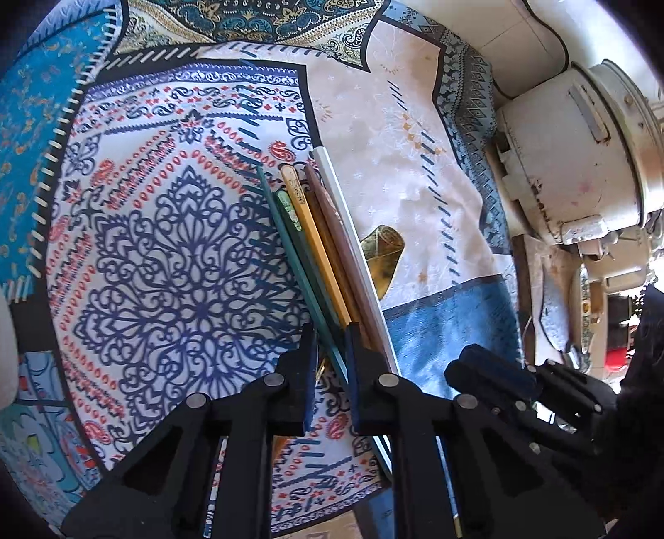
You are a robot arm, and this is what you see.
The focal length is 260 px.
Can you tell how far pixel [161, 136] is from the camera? 10.5 centimeters
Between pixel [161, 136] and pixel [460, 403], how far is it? 18.3 centimeters
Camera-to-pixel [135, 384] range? 8.4 centimeters
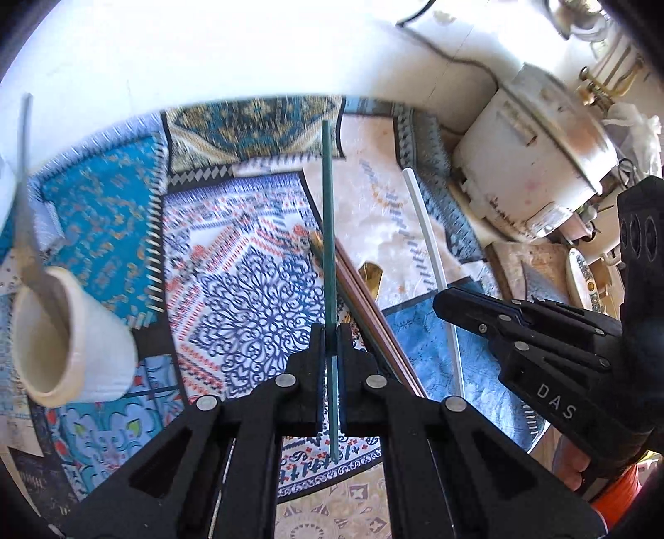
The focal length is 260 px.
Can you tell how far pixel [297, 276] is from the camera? 23.9 centimeters
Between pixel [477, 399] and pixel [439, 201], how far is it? 28.6 centimeters
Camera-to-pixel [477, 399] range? 23.1 centimeters
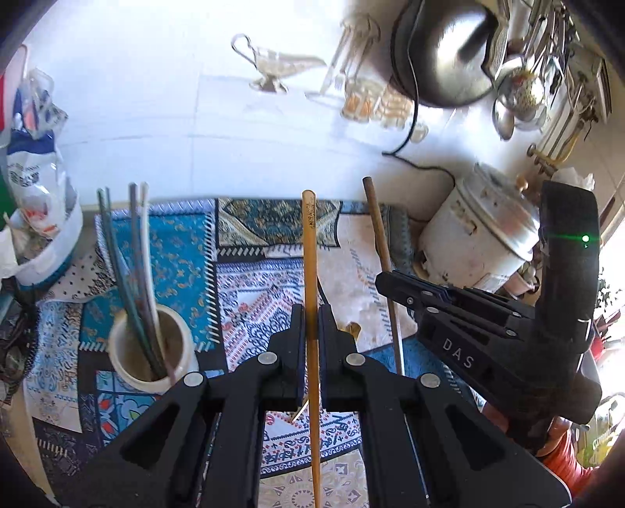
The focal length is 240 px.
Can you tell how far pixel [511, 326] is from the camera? 10.0 centimeters
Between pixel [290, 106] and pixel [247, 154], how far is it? 10.0 centimeters
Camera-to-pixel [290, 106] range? 30.2 centimeters
